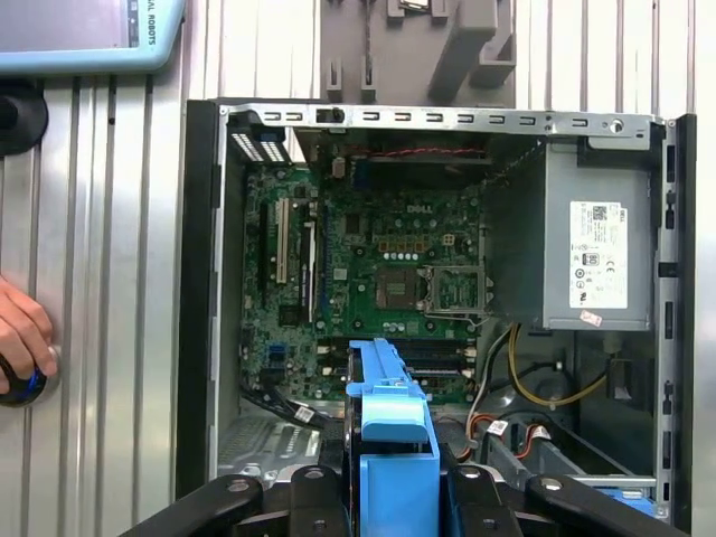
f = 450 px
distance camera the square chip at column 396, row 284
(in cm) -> 46.0
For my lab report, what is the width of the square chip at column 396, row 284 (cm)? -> 4.1
